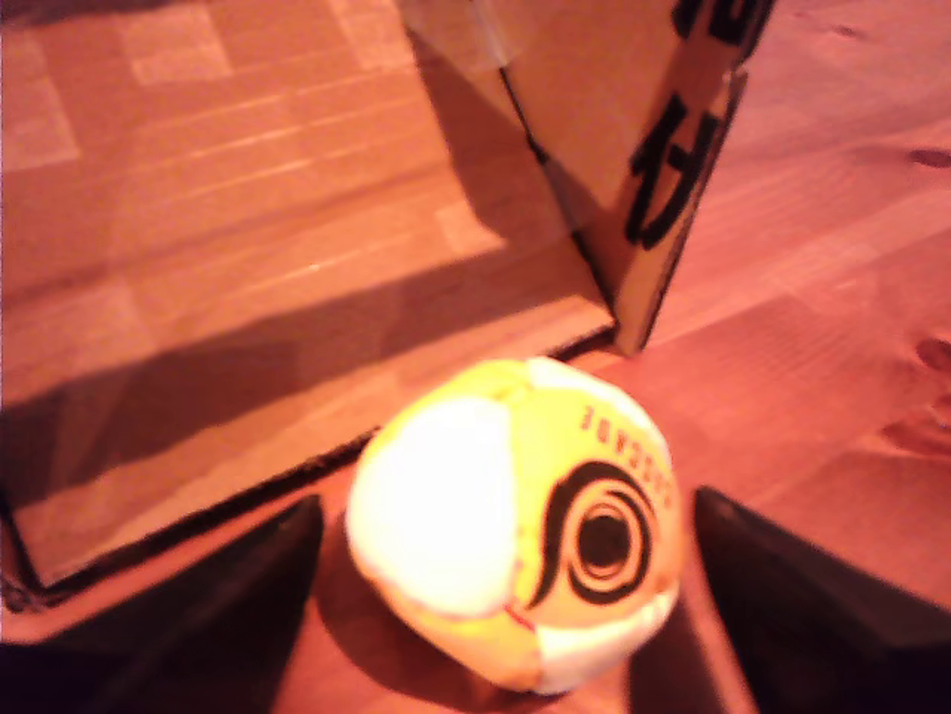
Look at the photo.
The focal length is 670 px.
Please work out how wide the footbag seen at (516, 522) is. Answer in a sentence.
It's about 0.060 m across.
What depth does the camera see the footbag seen at (516, 522) at? Answer in a sentence.
It's roughly 0.105 m from the lens.
